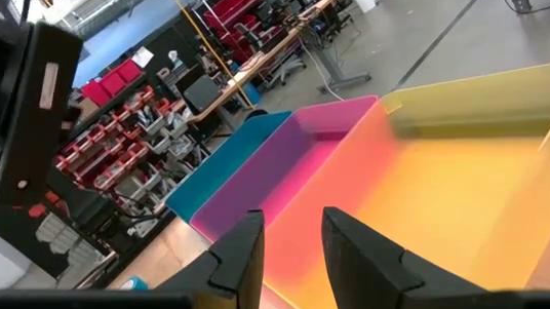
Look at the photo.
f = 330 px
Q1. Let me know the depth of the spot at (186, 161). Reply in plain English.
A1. That's 92.3 in.

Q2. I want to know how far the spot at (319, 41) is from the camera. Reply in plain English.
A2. Its depth is about 122.0 in.

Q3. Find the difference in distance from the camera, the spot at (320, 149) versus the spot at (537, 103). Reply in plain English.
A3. 9.9 in, approximately.

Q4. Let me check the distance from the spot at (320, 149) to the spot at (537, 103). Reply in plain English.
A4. Roughly 11.4 in in a straight line.

